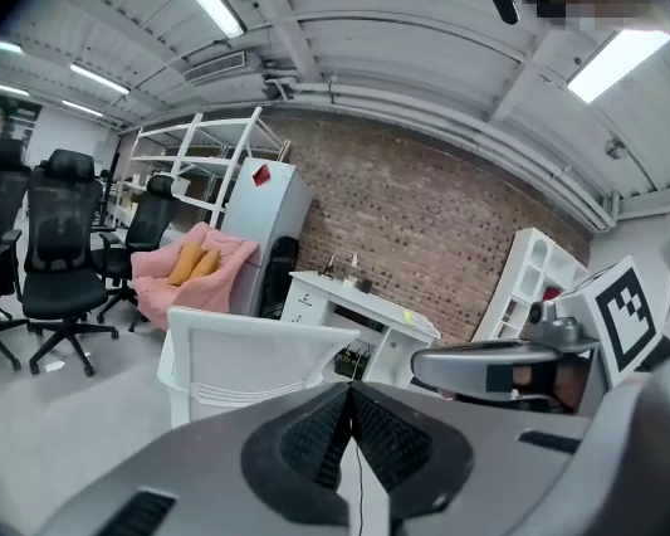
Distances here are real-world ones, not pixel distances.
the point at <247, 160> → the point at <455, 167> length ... 7 feet
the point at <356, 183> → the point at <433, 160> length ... 3 feet
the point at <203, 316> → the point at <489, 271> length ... 7 feet
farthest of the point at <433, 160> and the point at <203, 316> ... the point at <433, 160>
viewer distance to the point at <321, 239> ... 7 feet
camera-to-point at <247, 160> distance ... 5 feet
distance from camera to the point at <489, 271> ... 5 feet
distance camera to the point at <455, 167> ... 5 feet
